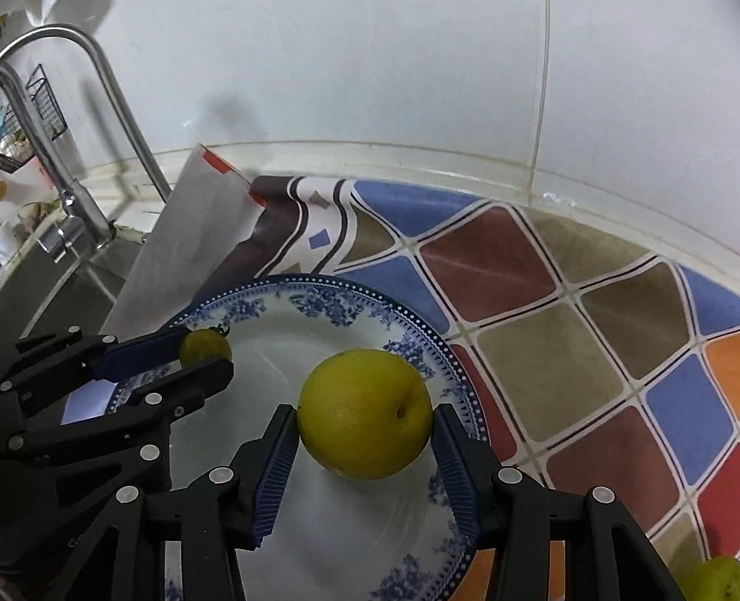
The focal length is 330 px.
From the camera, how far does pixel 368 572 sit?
10.2 cm

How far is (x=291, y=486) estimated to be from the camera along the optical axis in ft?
0.436

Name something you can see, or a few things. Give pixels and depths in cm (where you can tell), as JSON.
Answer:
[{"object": "green fruit", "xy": [717, 593]}, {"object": "plate", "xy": [414, 339], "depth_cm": 16.7}, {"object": "yellow-green fruit", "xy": [365, 415], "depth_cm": 9.9}, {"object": "patterned cloth", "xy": [603, 339], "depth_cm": 16.1}]

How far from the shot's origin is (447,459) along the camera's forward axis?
0.090 metres

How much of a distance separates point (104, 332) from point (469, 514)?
0.757ft

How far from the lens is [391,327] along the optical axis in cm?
17.4

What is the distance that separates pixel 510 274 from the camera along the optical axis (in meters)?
0.191

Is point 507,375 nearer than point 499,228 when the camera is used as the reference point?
Yes

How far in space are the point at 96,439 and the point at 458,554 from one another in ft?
0.462

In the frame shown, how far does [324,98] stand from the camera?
196 mm

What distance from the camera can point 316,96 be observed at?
19.7cm

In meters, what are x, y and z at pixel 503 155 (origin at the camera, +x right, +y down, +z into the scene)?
(0.081, -0.089, 0.177)

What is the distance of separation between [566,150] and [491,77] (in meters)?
0.059

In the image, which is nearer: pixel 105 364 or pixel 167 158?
pixel 105 364

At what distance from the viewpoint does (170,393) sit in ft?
0.380

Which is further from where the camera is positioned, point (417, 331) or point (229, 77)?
point (229, 77)

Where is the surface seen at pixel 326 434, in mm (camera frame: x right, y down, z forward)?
(-14, 43, 100)

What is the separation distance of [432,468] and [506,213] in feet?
0.461
